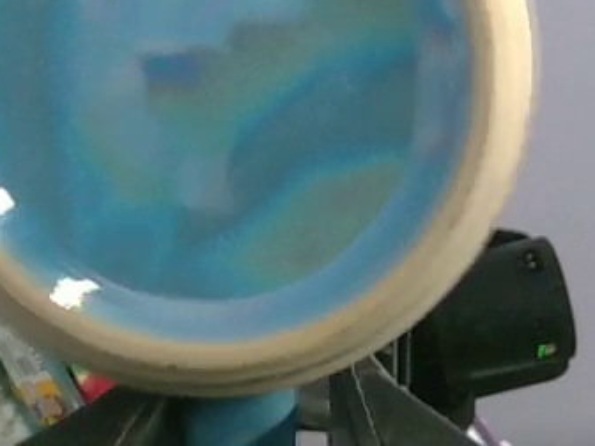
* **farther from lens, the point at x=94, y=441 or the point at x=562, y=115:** point at x=562, y=115
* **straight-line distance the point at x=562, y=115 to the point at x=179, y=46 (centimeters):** 62
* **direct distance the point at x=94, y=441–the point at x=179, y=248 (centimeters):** 3
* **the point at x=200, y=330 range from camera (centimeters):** 10
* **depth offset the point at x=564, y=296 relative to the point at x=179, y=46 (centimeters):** 18
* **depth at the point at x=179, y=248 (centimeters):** 11
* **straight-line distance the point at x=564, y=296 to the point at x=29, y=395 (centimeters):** 47
